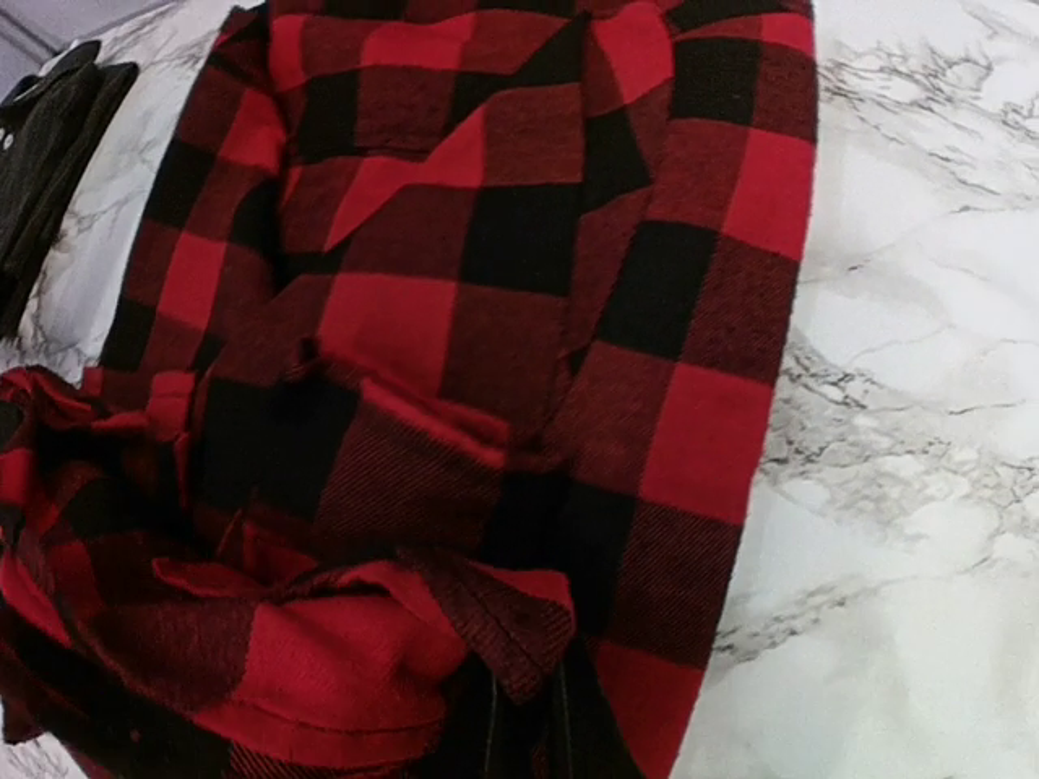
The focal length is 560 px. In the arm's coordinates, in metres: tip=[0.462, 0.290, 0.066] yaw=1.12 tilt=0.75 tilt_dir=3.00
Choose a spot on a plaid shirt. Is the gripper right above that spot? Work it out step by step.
Plaid shirt: pixel (419, 413)
Spot straight below the gripper: (567, 620)
Gap right in the image ≈ -0.023 m
Gap up in the image ≈ 0.052 m
Image right, in the arm's axes = (cos(yaw), sin(yaw)) = (cos(1.12), sin(1.12)) = (0.436, 0.900)
Image up, in the arm's axes = (-sin(yaw), cos(yaw)) = (-0.900, 0.436)
Move = gap right * image right + gap up * image up = -0.023 * (0.436, 0.900) + 0.052 * (-0.900, 0.436) = (-0.057, 0.002) m
Target = tip + move = (0.462, 0.290) + (-0.057, 0.002) = (0.405, 0.292) m
Distance to move = sqrt((-0.057)^2 + 0.002^2) = 0.057 m
Lined up (within 0.02 m)? 0.057 >= 0.02, so no
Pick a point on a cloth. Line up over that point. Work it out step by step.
Cloth: pixel (56, 117)
Spot straight below the gripper: (567, 620)
Gap right in the image ≈ -0.321 m
Gap up in the image ≈ 0.273 m
Image right, in the arm's axes = (cos(yaw), sin(yaw)) = (cos(1.12), sin(1.12)) = (0.436, 0.900)
Image up, in the arm's axes = (-sin(yaw), cos(yaw)) = (-0.900, 0.436)
Move = gap right * image right + gap up * image up = -0.321 * (0.436, 0.900) + 0.273 * (-0.900, 0.436) = (-0.386, -0.170) m
Target = tip + move = (0.462, 0.290) + (-0.386, -0.170) = (0.076, 0.120) m
Distance to move = sqrt((-0.386)^2 + (-0.170)^2) = 0.422 m
Lined up to begin with (within 0.02 m)? 0.422 >= 0.02, so no
